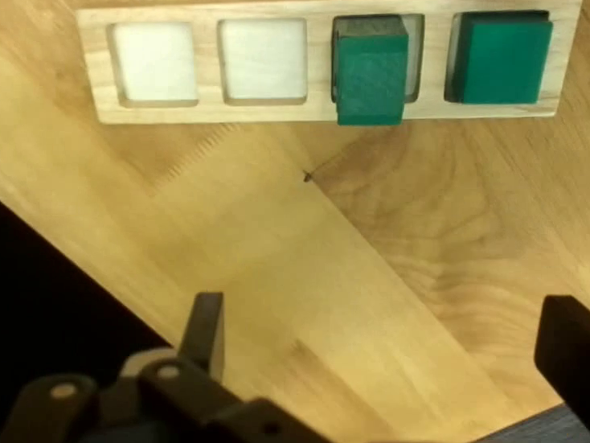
the green block width, estimated ... 28mm
deeper object, the slotted wooden tray vs the counter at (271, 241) ... the counter
length estimate for the green block ... 43mm
dist the slotted wooden tray at (209, 66) to the counter ... 107mm
